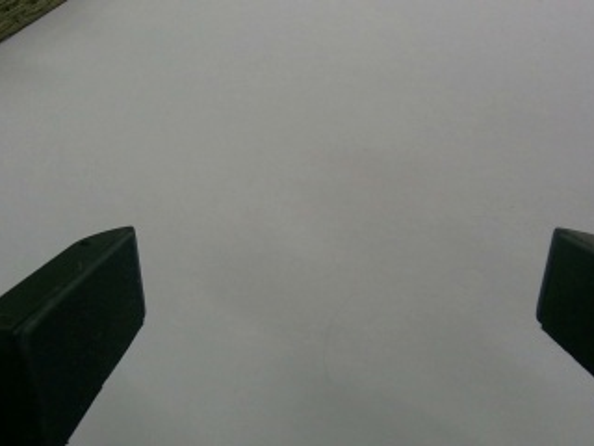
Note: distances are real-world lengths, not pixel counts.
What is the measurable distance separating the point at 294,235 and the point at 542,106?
171mm

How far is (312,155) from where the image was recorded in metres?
0.248

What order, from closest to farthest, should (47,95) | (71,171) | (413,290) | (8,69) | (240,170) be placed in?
(413,290), (240,170), (71,171), (47,95), (8,69)

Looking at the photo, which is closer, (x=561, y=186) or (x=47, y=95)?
(x=561, y=186)

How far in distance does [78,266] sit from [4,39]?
1.384ft

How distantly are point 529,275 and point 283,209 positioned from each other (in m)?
0.129

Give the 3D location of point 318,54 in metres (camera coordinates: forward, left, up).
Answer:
(0.299, -0.016, 0.125)

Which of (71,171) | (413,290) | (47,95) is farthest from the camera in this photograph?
(47,95)

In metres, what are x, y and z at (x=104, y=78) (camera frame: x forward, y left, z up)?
(0.322, 0.154, 0.115)

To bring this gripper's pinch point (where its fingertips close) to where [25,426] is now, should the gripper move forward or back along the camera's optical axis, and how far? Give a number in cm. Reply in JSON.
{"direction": "back", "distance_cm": 5.4}

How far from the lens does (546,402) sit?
0.160 metres

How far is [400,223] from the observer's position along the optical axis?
0.214 meters

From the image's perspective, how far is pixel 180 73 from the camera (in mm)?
312

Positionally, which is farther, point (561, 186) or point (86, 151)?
point (86, 151)

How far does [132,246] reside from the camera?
87mm

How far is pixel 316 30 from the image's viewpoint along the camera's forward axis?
31.6 cm

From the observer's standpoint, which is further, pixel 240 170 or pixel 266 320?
pixel 240 170

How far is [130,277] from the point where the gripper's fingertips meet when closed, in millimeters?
52

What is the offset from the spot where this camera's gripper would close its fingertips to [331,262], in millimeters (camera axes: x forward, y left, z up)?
(96, -8, -14)

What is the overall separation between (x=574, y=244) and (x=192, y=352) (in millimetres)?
165

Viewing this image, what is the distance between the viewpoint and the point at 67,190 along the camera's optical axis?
26.3 centimetres

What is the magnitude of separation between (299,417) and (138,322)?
0.354 feet

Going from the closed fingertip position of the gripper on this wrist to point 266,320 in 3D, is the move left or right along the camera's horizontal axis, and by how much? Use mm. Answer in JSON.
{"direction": "left", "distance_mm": 25}

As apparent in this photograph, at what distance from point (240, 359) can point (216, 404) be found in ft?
0.070

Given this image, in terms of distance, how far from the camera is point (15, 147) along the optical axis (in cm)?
29.3

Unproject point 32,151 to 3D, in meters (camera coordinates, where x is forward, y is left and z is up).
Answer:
(0.288, 0.189, 0.051)

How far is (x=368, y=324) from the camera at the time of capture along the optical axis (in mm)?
188
